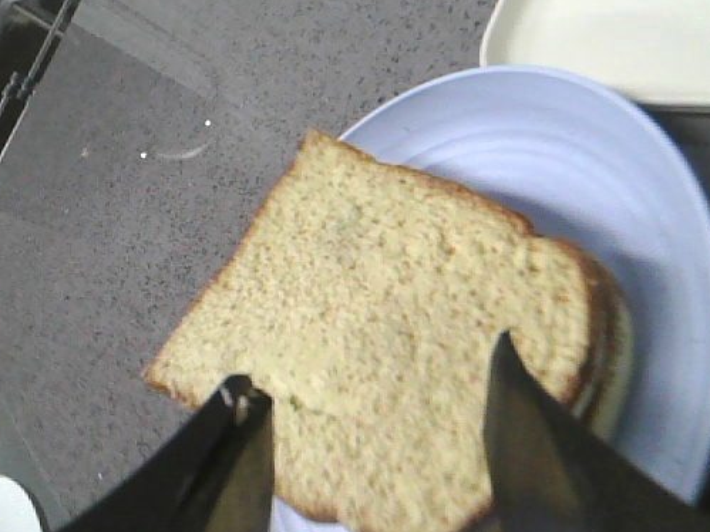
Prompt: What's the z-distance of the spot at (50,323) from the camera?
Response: 50.2 cm

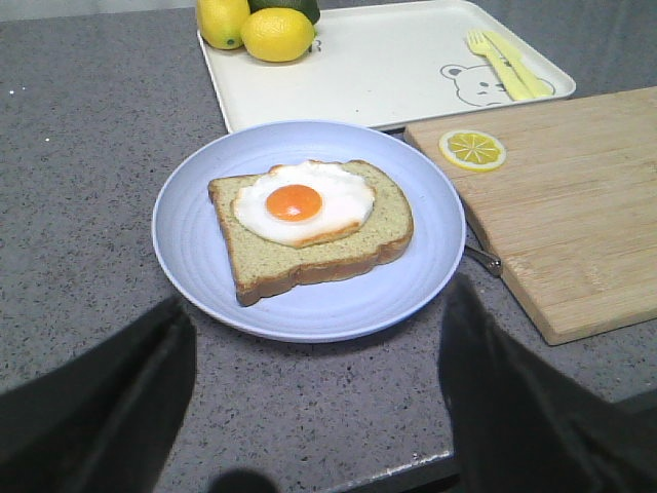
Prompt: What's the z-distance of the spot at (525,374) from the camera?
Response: 8.2 cm

